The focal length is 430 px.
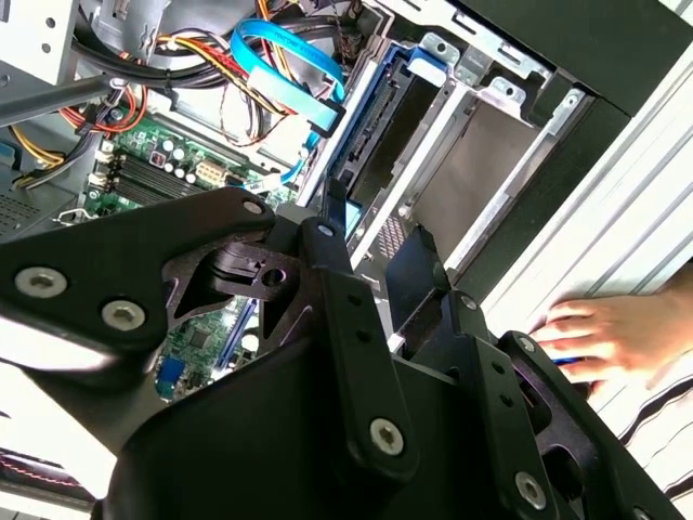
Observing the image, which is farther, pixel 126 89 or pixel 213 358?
pixel 213 358

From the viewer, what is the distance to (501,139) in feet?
0.822

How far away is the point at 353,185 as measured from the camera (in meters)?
0.210

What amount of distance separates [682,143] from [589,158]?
0.254m

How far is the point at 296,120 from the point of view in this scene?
0.333 meters

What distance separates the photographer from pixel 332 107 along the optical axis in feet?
0.527

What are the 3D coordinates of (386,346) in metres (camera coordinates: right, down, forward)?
(0.008, 0.017, 0.082)

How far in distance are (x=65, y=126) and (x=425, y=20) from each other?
303mm

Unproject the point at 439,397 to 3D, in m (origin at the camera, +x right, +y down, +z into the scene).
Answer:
(0.019, 0.029, 0.088)

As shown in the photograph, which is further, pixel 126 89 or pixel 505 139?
pixel 126 89

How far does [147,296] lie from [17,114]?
0.205m

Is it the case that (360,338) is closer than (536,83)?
Yes

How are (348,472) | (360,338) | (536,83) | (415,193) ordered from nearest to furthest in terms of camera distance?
(348,472)
(360,338)
(536,83)
(415,193)

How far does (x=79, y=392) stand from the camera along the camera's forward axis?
0.208 ft

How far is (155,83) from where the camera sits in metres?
0.271

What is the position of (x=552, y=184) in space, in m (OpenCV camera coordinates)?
(0.092, -0.032, 0.189)

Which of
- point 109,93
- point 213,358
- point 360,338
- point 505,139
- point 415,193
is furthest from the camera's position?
point 213,358

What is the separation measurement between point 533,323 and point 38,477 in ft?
1.459

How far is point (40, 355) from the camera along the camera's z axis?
0.060m

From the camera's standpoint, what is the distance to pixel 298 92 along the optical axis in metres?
0.161

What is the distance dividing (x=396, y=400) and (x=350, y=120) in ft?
0.508

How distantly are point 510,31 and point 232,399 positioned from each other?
0.162 metres

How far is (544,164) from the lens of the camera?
186 mm
